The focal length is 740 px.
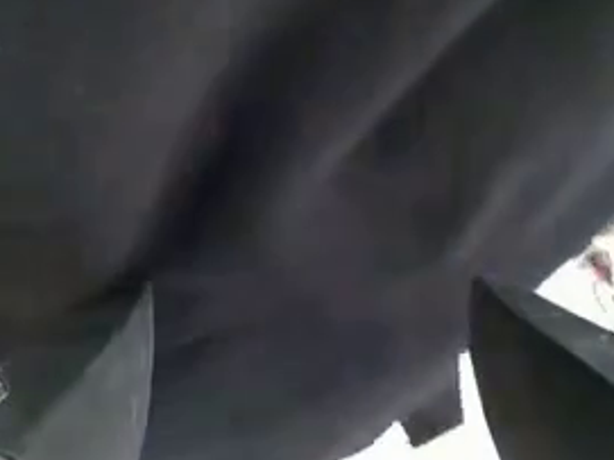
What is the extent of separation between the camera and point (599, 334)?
3.44 inches

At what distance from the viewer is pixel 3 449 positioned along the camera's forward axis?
5.9 centimetres

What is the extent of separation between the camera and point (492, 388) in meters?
0.099

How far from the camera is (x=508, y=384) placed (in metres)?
0.094

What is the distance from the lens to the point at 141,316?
9.3 cm

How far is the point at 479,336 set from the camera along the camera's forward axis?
0.103m
